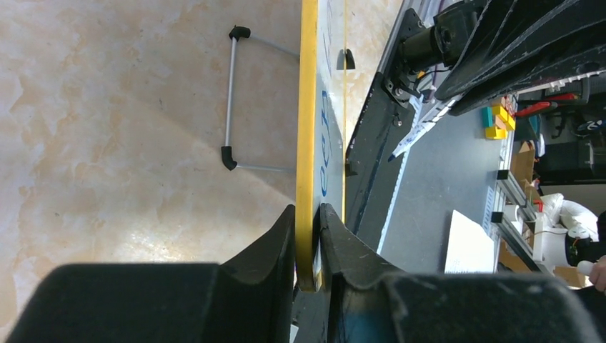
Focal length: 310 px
Gripper stays still; the marker at (440, 108) moves. Left or right in the image to align?
Left
For a robot that picked up the yellow strip at (308, 68), which way would it carry it to reach the marker at (440, 108), left or right in the frame?
Right
Does sliding the yellow strip at (308, 68) across to the marker at (440, 108) bring it closer to the camera or take it farther from the camera?
Farther
